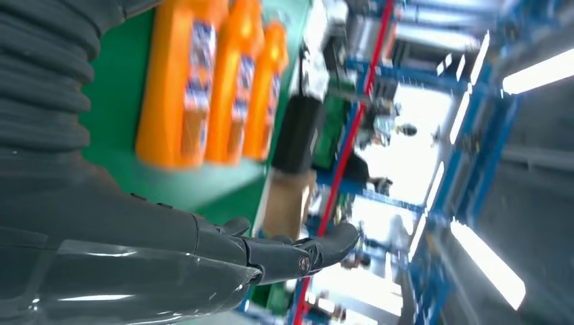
1. how far the bottles at 202,81 from the spot at 97,107
Report lengths in meters.
About 0.126 m, straight-line.
2. How far apart are the spot at 331,128 and the spot at 197,74 in real space, point to point (meters)?
Looks like 2.634 m.
3. The bottles at 202,81 is less than 0.62 m from camera, true? Return a boolean.
true
4. The spot at 331,128 vs the spot at 148,95, which is nearer the lens?
The spot at 148,95 is the nearer one.
